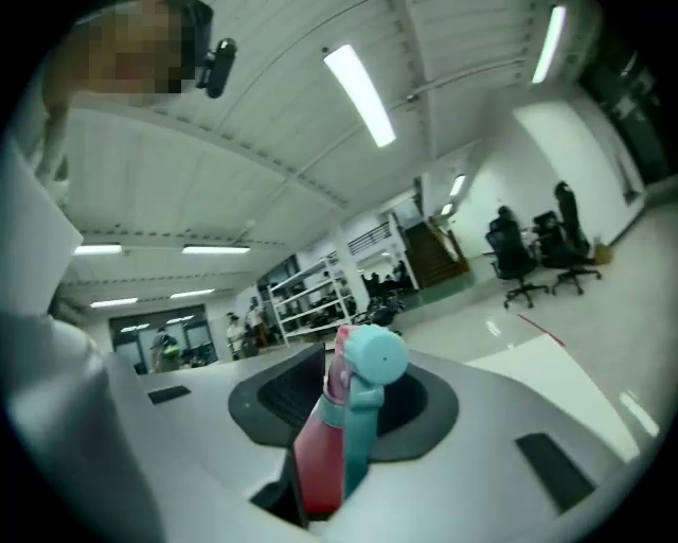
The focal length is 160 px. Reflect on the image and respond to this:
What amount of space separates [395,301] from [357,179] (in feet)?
8.230

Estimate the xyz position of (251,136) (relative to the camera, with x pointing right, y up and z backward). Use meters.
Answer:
(-0.989, 1.428, -1.310)

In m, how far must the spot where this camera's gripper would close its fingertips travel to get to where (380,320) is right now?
2.556

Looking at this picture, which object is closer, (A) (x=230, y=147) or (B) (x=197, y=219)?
(A) (x=230, y=147)

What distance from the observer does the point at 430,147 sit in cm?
228.0

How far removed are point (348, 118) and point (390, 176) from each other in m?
1.699

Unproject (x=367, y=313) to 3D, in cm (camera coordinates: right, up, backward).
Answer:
(41.9, -78.3, -264.6)

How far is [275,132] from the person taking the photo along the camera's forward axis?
1396 mm

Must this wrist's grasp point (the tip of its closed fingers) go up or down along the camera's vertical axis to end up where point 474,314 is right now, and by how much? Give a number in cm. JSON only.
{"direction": "down", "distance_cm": 68.5}

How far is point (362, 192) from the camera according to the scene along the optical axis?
3195 mm

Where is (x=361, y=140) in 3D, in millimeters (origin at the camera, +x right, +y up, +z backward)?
(276, 1818, -1933)

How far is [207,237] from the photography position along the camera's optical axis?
7.840 feet

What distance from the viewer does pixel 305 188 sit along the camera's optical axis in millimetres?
2279

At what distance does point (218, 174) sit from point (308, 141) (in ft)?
3.940

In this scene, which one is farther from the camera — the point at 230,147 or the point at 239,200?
the point at 239,200

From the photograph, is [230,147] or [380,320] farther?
[380,320]

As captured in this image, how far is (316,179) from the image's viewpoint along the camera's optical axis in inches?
95.43

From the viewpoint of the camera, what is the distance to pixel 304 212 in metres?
3.083

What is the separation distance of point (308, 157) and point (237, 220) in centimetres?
160.8

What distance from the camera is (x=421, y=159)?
2.698 m

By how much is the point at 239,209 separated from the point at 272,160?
1.008 m

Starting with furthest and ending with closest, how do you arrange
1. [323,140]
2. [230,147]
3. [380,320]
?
[380,320] → [323,140] → [230,147]

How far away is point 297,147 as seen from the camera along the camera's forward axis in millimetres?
1721

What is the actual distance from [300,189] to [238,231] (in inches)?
59.62

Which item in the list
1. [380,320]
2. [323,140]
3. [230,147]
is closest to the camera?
[230,147]

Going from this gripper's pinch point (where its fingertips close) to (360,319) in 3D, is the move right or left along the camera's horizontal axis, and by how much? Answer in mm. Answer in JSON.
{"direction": "right", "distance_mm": 318}

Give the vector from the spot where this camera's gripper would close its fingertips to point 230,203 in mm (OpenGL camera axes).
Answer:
(-1686, 1025, -1927)
